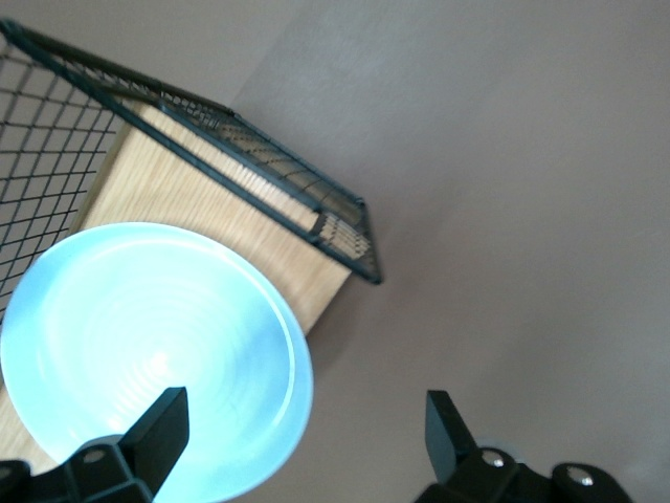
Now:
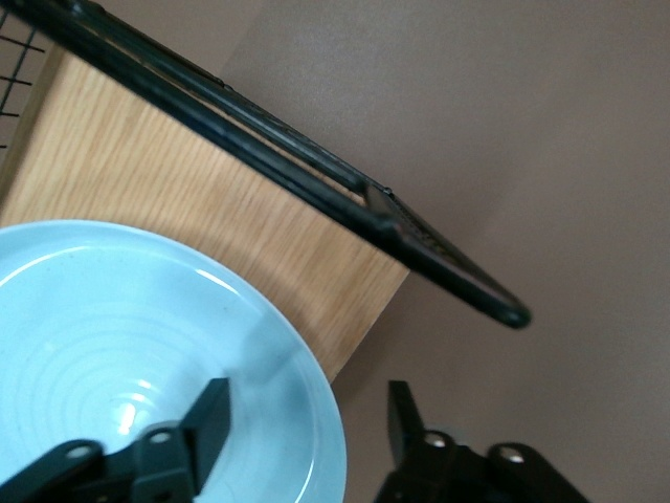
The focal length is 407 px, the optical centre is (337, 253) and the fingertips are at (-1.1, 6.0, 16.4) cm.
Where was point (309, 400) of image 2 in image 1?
[290, 344]
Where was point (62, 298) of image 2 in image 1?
[127, 271]
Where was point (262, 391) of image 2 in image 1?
[259, 337]
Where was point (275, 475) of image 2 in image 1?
[264, 398]
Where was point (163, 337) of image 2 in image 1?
[194, 299]
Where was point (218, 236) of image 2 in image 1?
[232, 234]
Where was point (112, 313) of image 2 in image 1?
[160, 283]
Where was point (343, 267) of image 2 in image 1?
[313, 259]
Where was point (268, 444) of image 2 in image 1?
[261, 377]
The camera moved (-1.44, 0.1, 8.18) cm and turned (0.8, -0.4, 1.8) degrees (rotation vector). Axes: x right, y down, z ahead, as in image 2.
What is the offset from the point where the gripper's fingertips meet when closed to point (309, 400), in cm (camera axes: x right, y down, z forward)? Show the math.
Same point in image 1: (290, 344)
Lens distortion: small
Corrected for the turn = (290, 344) rotated by (-0.8, 0.4, -1.8) degrees = (296, 351)
Disparity in y = 351 - 400 = -49 px
Pixels from centre = 351 - 253 = 98 px
Depth = (focal length * move down - pixels from centre * move ahead) / disparity = (407 * 0.1 - 98 * 8.18) / (-49) = (40.7 - 801.64) / (-49) = -760.94 / (-49) = 15.5 cm
Right of the camera = (x - centre x) * depth / focal length = (309 - 337) * 15.5 / 407 = -1.1 cm
Down from the camera = (y - centre y) * depth / focal length = (400 - 253) * 15.5 / 407 = 5.6 cm
From the fingertips = (right, down, depth) - fingertips = (-1.1, 5.6, 15.5) - (-1.1, 6.0, 16.4) = (0.0, -0.4, -0.9) cm
Would closing now pinch that exact spot? yes
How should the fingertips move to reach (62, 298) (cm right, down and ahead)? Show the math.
Same point in image 1: (127, 271)
Lens distortion: small
Corrected for the turn = (127, 271) rotated by (-0.8, 0.4, -1.8) degrees = (131, 283)
Disparity in x = 131 - 62 = 69 px
Pixels from centre = 131 - 337 = -206 px
Depth = (focal length * move right - pixels from centre * move ahead) / disparity = (407 * (-1.44) - (-206) * 8.18) / 69 = (-586.08 - (-1685.08)) / 69 = 1099 / 69 = 15.9 cm
Right of the camera: about -10.9 cm
Down from the camera: about 1.8 cm
From the fingertips = (right, down, depth) - fingertips = (-10.9, 1.8, 15.9) - (-1.1, 6.0, 16.4) = (-9.8, -4.2, -0.5) cm
Would closing now pinch that exact spot? no
